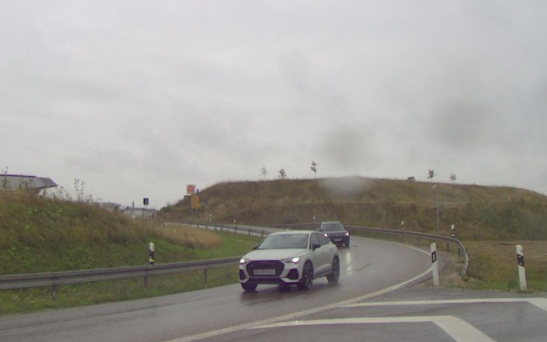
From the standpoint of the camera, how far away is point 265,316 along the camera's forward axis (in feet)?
35.4

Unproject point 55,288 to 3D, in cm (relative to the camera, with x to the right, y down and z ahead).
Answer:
(-541, 279, 1587)

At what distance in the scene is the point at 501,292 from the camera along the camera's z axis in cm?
1477

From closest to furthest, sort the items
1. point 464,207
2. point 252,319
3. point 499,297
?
1. point 252,319
2. point 499,297
3. point 464,207

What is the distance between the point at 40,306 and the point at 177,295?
3.46 m

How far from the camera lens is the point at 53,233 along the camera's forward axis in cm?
2254

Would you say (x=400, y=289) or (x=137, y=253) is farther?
(x=137, y=253)

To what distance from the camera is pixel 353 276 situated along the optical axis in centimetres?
2106

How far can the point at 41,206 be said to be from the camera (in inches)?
956

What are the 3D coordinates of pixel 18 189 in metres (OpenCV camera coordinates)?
(-10.37, 0.68, 26.00)

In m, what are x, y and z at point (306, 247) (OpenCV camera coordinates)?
(0.86, 1.99, 17.96)

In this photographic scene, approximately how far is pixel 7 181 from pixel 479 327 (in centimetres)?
2022

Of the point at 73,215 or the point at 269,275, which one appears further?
the point at 73,215

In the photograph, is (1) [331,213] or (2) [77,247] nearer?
(2) [77,247]

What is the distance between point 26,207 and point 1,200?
95 cm

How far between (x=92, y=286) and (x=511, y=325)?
1253 centimetres

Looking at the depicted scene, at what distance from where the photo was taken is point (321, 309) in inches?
456

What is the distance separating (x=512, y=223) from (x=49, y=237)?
1718 inches

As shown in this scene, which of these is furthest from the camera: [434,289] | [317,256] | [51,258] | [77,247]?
[77,247]

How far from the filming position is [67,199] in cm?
2725

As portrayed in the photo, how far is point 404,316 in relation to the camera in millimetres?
10535

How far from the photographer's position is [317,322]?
9740 mm

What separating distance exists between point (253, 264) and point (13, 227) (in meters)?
8.92
